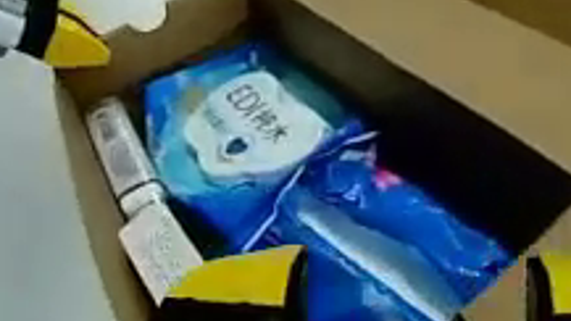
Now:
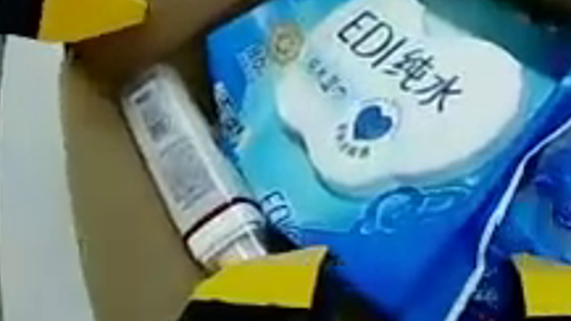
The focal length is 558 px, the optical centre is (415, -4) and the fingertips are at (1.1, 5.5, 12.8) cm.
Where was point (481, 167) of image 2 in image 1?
[288, 171]
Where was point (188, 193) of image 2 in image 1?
[122, 173]
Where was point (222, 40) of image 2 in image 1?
[155, 89]
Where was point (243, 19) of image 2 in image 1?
[170, 78]
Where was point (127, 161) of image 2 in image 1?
[86, 151]
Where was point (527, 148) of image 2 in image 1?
[307, 160]
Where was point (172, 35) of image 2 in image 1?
[123, 79]
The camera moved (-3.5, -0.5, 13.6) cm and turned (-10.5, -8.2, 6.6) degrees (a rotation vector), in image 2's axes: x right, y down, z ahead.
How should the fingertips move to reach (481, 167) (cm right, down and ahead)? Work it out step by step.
In image 1: (288, 171)
Lens distortion: too large to triangulate
Depth ≈ 15.2 cm
Right of the camera ≈ 1.9 cm
Down from the camera ≈ 4.8 cm
Offset = (right, down, depth) - fingertips = (1.9, 4.8, 15.2) - (1.1, 5.5, 12.8) = (0.8, -0.7, 2.4) cm
Between the fingers? no
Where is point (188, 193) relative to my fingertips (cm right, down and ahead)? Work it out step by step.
In image 1: (122, 173)
Lens distortion: too large to triangulate
Depth ≈ 17.4 cm
Right of the camera ≈ -7.9 cm
Down from the camera ≈ 6.9 cm
Offset = (right, down, depth) - fingertips = (-7.9, 6.9, 17.4) - (1.1, 5.5, 12.8) = (-9.0, 1.4, 4.6) cm
Between the fingers? no
